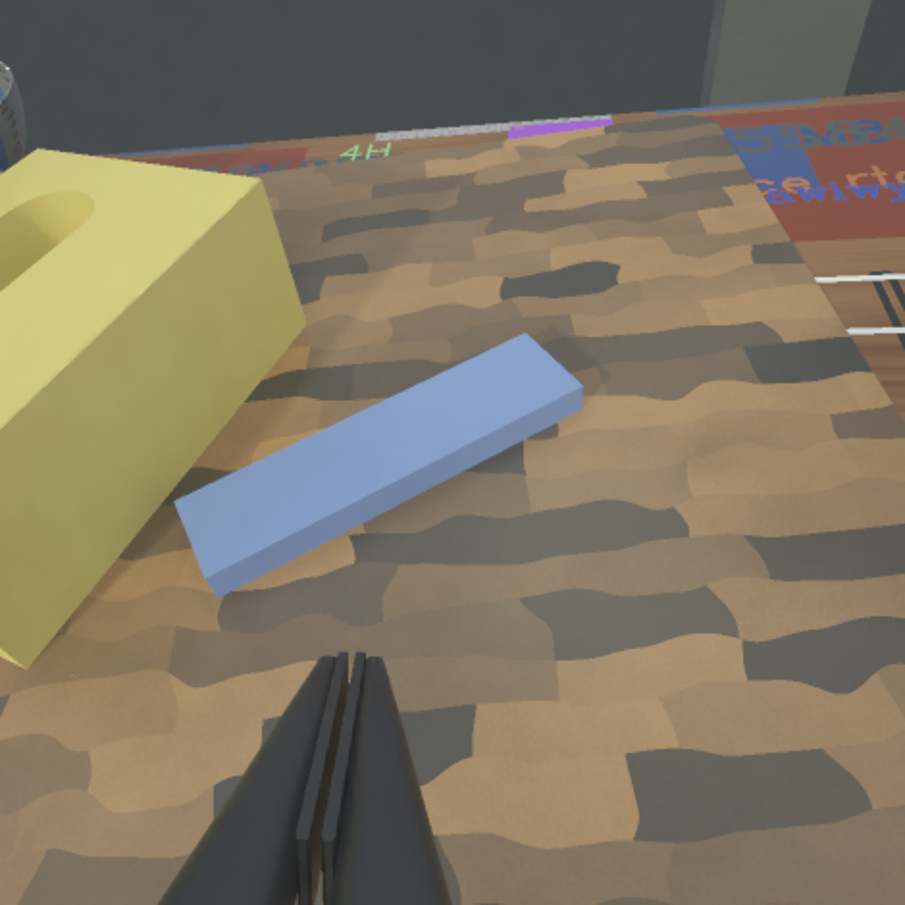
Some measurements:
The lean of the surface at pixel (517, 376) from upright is 90 deg.
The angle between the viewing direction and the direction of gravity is 41 deg.
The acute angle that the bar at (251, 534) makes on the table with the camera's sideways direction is 30 deg.
